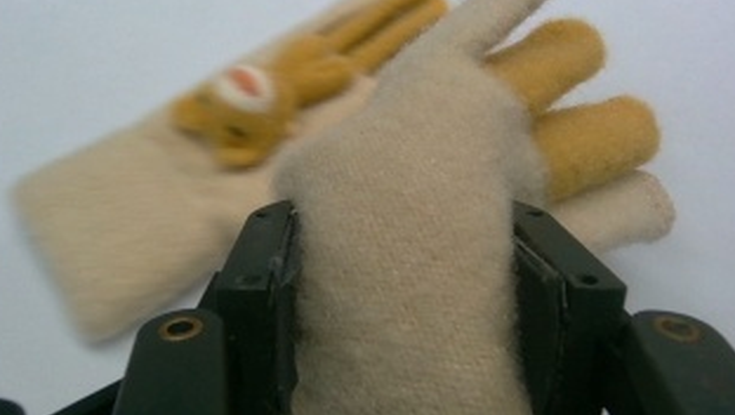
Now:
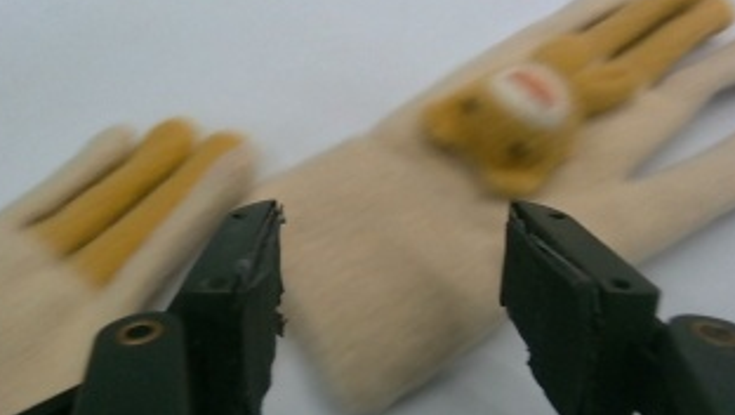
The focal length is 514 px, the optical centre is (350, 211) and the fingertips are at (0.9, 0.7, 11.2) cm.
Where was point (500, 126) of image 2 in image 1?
[222, 114]
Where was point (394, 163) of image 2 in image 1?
[148, 148]
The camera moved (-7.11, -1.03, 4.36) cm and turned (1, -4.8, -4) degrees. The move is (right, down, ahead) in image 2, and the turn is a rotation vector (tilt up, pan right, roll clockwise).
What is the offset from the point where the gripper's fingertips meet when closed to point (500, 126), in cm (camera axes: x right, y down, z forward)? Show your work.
In image 1: (222, 114)
Lens distortion: small
Corrected for the turn = (222, 114) rotated by (-1, 4.8, 4) degrees = (274, 118)
Disparity in x = 274 - 500 = -226 px
Pixels from centre = 274 - 350 = -76 px
Depth = (focal length · move right - pixels from centre · move ahead) / disparity = (514 · (-7.11) - (-76) · 4.36) / (-226) = (-3654.54 - (-331.36)) / (-226) = -3323.18 / (-226) = 14.7 cm
Right of the camera = (x - centre x) · depth / focal length = (500 - 350) · 14.7 / 514 = 4.3 cm
Down from the camera = (y - centre y) · depth / focal length = (126 - 211) · 14.7 / 514 = -2.4 cm
Offset = (right, down, depth) - fingertips = (4.3, -2.4, 14.7) - (0.9, 0.7, 11.2) = (3.4, -3.1, 3.5) cm
Between the fingers? no
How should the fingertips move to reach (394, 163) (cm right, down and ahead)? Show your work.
In image 1: (148, 148)
Lens distortion: small
Corrected for the turn = (148, 148) rotated by (-1, 4.8, 4) degrees = (201, 147)
Disparity in x = 201 - 394 = -193 px
Pixels from centre = 201 - 350 = -149 px
Depth = (focal length · move right - pixels from centre · move ahead) / disparity = (514 · (-7.11) - (-149) · 4.36) / (-193) = (-3654.54 - (-649.64)) / (-193) = -3004.9 / (-193) = 15.6 cm
Right of the camera = (x - centre x) · depth / focal length = (394 - 350) · 15.6 / 514 = 1.3 cm
Down from the camera = (y - centre y) · depth / focal length = (163 - 211) · 15.6 / 514 = -1.5 cm
Offset = (right, down, depth) - fingertips = (1.3, -1.5, 15.6) - (0.9, 0.7, 11.2) = (0.4, -2.2, 4.4) cm
Between the fingers? no
